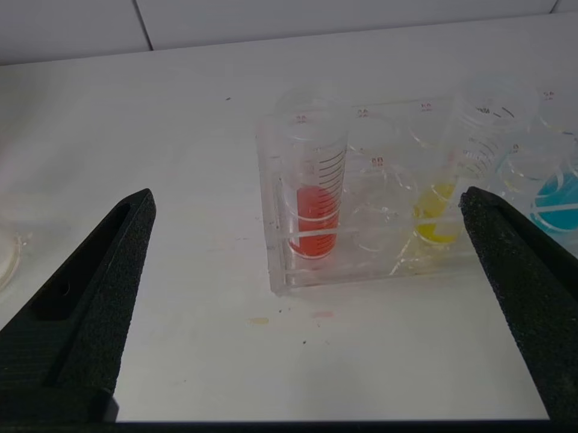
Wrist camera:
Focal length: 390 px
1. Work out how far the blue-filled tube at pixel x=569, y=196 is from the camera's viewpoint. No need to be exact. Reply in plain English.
It's about 22 cm away.
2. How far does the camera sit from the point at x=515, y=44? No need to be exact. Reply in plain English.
37 cm.
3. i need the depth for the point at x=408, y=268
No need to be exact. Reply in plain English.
Roughly 25 cm from the viewpoint.
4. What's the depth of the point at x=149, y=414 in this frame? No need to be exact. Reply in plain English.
Its depth is about 21 cm.
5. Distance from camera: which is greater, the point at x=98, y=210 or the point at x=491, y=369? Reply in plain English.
The point at x=98, y=210 is deeper.
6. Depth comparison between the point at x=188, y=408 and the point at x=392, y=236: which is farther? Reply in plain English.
I'd go with the point at x=392, y=236.
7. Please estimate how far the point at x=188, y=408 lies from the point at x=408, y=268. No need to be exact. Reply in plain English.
Approximately 16 cm.
